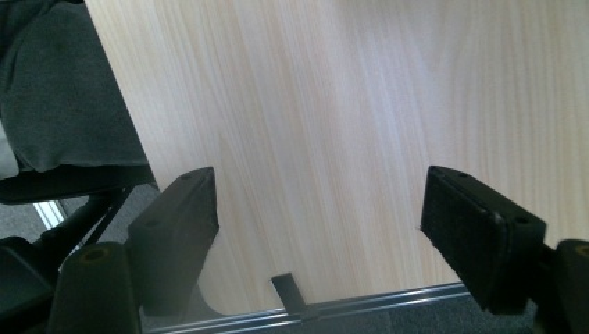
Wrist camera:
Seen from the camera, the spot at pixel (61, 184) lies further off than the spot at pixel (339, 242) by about seventeen centimetres.
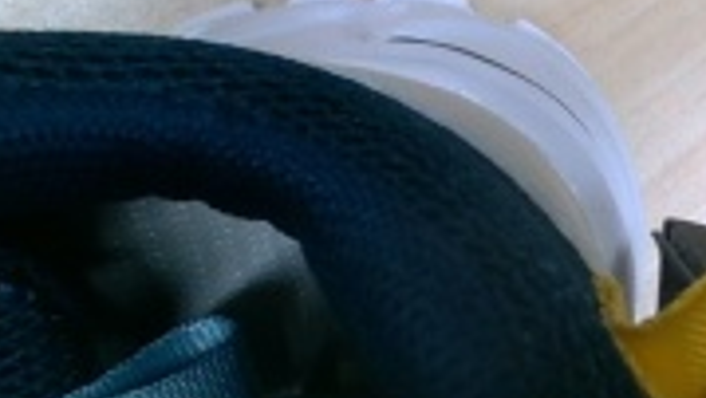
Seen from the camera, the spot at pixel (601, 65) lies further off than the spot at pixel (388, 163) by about eight centimetres.
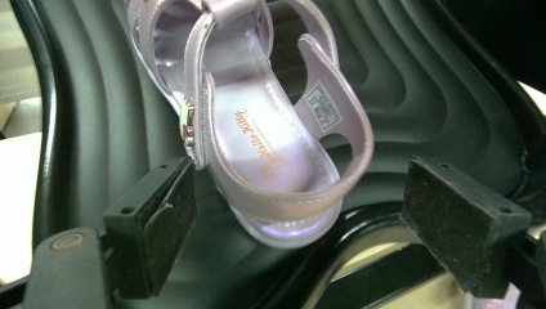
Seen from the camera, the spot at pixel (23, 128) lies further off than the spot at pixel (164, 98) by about one hundred eighteen centimetres.
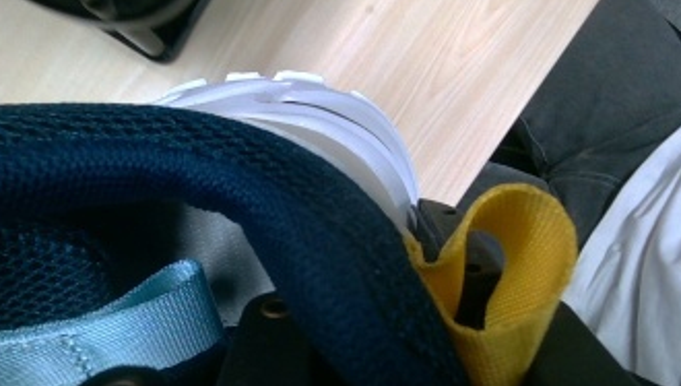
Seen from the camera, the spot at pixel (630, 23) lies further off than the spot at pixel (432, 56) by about nine centimetres.
